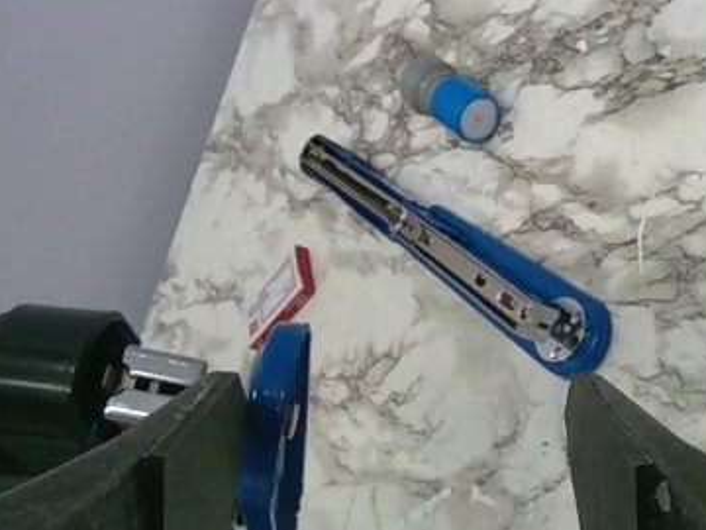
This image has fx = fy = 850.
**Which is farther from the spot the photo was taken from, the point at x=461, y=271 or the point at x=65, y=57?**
the point at x=65, y=57

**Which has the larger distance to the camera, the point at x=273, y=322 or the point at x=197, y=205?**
the point at x=197, y=205

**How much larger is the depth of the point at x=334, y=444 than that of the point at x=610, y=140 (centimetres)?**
10.6cm

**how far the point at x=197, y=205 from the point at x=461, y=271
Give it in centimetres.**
42.9cm

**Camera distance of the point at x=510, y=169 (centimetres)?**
43.1cm

